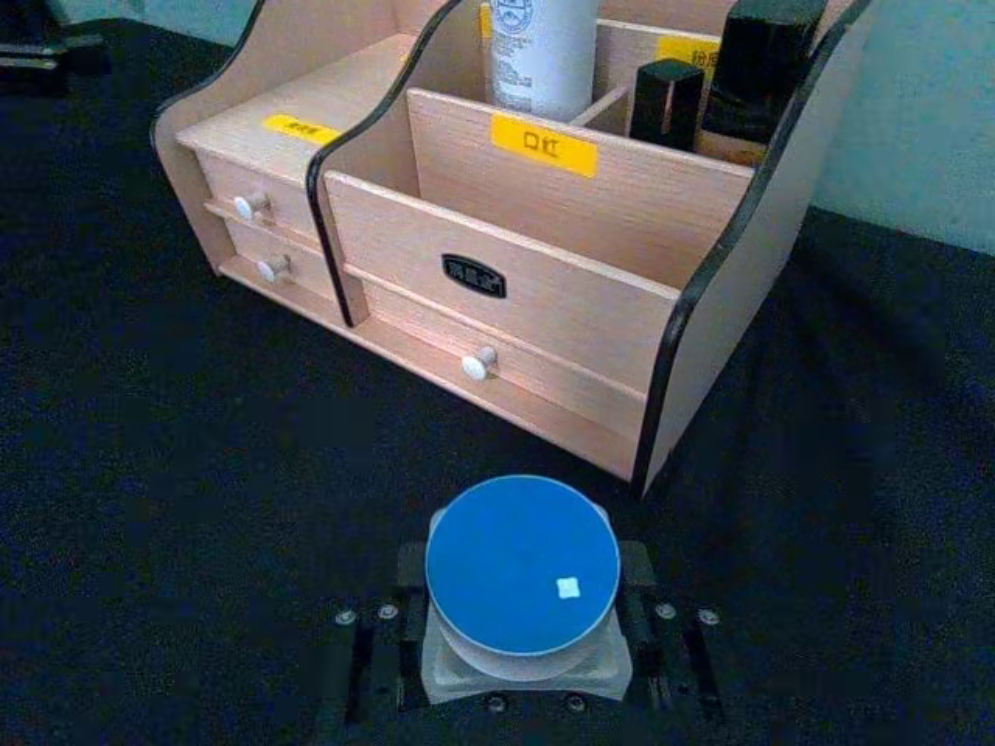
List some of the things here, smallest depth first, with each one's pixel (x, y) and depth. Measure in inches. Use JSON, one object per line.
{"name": "black cosmetic bottle", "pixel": [765, 44], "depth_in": 7.9}
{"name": "wooden desk organizer", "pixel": [583, 285], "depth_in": 8.2}
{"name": "white bottle", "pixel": [543, 52], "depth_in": 9.5}

